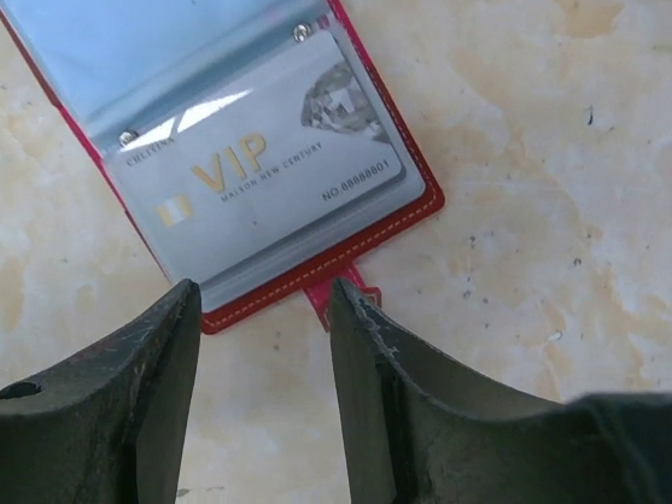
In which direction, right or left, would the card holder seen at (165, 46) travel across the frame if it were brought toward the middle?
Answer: right
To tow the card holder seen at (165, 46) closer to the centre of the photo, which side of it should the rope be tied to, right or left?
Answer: right
